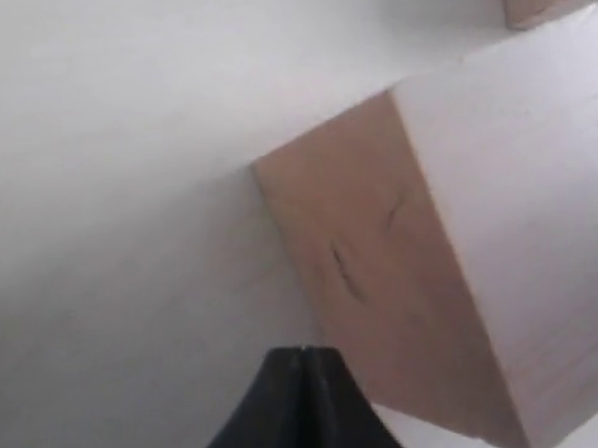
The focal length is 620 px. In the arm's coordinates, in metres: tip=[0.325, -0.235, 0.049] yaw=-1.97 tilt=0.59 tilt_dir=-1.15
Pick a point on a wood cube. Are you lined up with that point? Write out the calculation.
Wood cube: pixel (494, 225)
Going straight down, the gripper lands at: (210, 351)
Error right in the picture ≈ 0.027 m
Error up in the picture ≈ 0.032 m
Picture right, in the arm's axes = (cos(yaw), sin(yaw)) = (cos(-1.97), sin(-1.97)) = (-0.389, -0.921)
Picture up, in the arm's axes = (-sin(yaw), cos(yaw)) = (0.921, -0.389)
Move = error right * picture right + error up * picture up = 0.027 * (-0.389, -0.921) + 0.032 * (0.921, -0.389) = (0.019, -0.037) m
Goal = tip + move = (0.325, -0.235) + (0.019, -0.037) = (0.344, -0.272) m
Distance to move = sqrt(0.019^2 + (-0.037)^2) = 0.042 m
Lined up (within 0.02 m)? 0.042 >= 0.02, so no
